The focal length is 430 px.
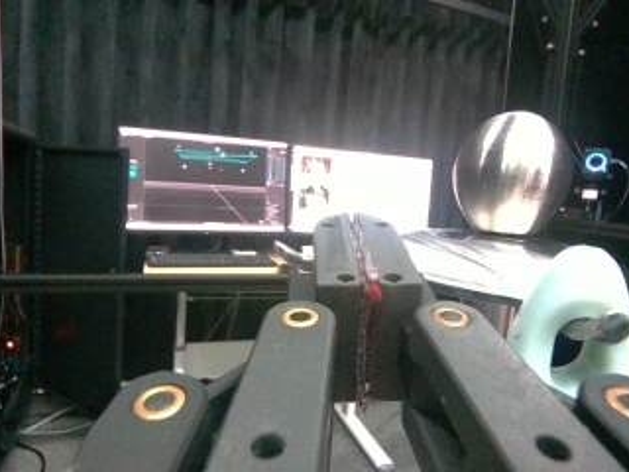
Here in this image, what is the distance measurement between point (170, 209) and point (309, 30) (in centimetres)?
106.2

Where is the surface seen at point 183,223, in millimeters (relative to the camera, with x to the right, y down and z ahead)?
(-461, -45, 1503)

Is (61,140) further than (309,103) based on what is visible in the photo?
No

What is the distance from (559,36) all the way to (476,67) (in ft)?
3.292

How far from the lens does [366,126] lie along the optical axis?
208.3cm

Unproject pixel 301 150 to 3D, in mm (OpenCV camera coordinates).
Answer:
(-48, -323, 1611)

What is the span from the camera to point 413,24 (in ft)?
6.878

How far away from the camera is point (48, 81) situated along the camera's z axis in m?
1.619

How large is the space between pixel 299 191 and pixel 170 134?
50.5 centimetres

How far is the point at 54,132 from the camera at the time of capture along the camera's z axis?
1652mm

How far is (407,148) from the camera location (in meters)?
2.170

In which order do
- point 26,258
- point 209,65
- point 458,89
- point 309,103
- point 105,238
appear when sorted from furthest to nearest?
point 458,89 → point 309,103 → point 209,65 → point 26,258 → point 105,238

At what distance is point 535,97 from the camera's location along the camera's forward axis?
1339 millimetres

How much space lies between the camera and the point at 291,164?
5.281 ft

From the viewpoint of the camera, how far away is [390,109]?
2.111 metres

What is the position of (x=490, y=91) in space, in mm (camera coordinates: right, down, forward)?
(948, -779, 2298)

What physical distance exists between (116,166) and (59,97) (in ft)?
1.709

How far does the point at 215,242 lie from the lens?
1.606 metres

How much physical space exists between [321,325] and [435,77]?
2.338m

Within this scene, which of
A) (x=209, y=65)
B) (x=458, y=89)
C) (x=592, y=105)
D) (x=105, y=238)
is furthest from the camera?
(x=458, y=89)

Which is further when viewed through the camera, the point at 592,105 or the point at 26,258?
the point at 26,258

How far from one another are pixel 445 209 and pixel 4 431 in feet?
6.932

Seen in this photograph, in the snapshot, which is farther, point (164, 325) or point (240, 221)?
point (164, 325)
